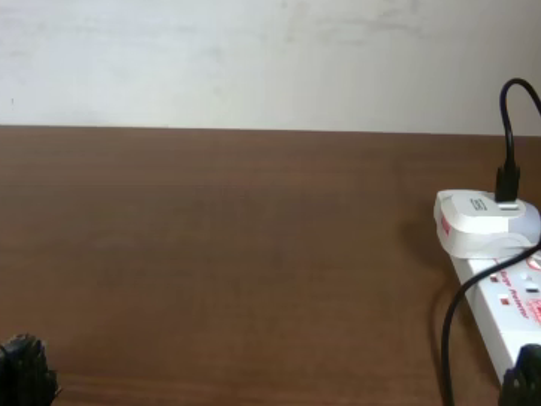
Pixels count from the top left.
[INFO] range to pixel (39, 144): 59.2 cm
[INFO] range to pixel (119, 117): 62.4 cm
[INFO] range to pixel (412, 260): 39.5 cm
